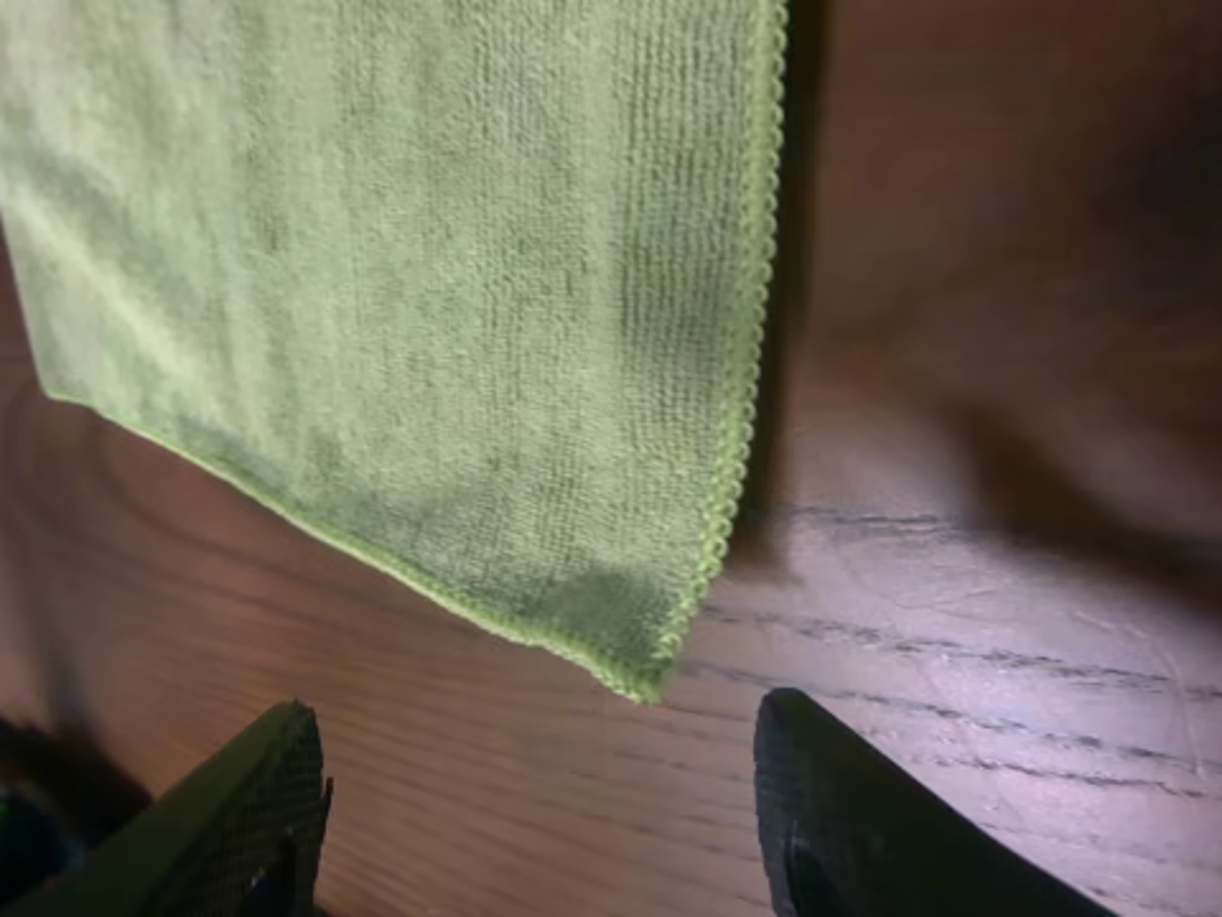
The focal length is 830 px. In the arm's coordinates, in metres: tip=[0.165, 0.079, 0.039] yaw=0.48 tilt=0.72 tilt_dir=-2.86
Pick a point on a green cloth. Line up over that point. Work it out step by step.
Green cloth: pixel (390, 215)
Going straight down, the gripper lands at: (746, 594)
Gap right in the image ≈ -0.084 m
Gap up in the image ≈ 0.059 m
Image right, in the arm's axes = (cos(yaw), sin(yaw)) = (cos(0.48), sin(0.48)) = (0.887, 0.462)
Image up, in the arm's axes = (-sin(yaw), cos(yaw)) = (-0.462, 0.887)
Move = gap right * image right + gap up * image up = -0.084 * (0.887, 0.462) + 0.059 * (-0.462, 0.887) = (-0.102, 0.014) m
New position = tip + move = (0.165, 0.079) + (-0.102, 0.014) = (0.063, 0.093) m
Distance to move = sqrt((-0.102)^2 + 0.014^2) = 0.103 m
Lined up before the move (within 0.02 m)? 0.103 >= 0.02, so no
